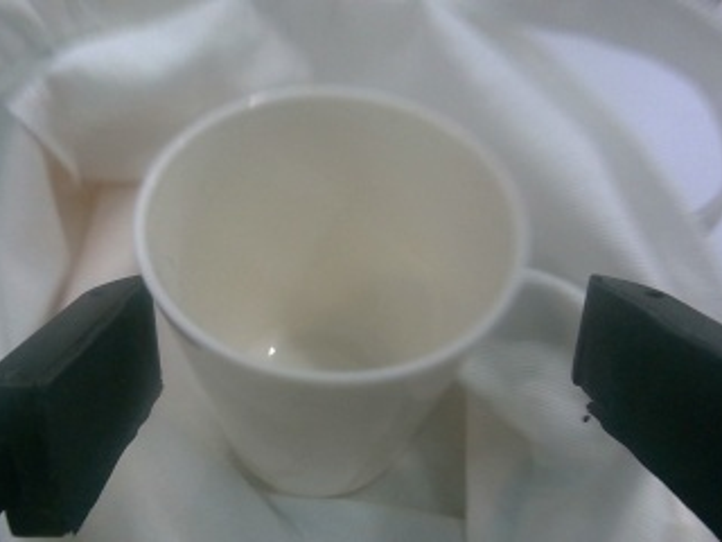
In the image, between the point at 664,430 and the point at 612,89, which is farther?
the point at 612,89

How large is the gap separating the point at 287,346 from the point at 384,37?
0.340ft

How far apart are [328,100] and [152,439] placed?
123 millimetres

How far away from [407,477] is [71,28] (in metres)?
0.18

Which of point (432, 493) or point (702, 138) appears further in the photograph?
point (702, 138)

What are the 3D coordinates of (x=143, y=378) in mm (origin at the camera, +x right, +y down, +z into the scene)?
(-36, 18, 78)

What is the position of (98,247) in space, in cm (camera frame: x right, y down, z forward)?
(-9.3, -0.8, 16.6)

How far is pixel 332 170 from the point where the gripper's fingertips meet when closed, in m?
0.03

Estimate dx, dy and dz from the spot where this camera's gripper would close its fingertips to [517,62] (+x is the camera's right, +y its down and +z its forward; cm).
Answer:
(4.2, -6.3, 2.2)

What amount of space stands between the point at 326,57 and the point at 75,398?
0.450 ft

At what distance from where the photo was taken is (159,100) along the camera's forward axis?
0.15 metres

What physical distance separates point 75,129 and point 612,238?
0.476ft

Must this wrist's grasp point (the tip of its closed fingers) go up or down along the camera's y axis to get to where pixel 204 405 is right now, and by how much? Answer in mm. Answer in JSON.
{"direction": "down", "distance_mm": 40}

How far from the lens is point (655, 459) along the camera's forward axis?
0.229 ft

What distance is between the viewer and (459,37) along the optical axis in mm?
135

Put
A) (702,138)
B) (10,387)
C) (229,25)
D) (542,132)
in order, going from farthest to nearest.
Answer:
(702,138)
(229,25)
(542,132)
(10,387)

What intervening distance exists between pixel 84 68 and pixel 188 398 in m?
0.11

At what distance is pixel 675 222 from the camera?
0.12m

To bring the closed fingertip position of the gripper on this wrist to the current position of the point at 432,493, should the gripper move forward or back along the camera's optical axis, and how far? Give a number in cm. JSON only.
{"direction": "forward", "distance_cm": 4.3}

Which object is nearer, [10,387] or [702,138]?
[10,387]

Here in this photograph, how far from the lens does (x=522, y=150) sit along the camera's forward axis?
0.392ft

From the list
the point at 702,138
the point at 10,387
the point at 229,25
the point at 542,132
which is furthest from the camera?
the point at 702,138

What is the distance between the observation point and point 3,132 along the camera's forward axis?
5.54 inches

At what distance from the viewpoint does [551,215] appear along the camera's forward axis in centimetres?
11.3

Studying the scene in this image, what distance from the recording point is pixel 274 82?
6.56 inches

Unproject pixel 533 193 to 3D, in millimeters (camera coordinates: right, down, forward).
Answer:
(39, -18, 116)

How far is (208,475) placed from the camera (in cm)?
15.4
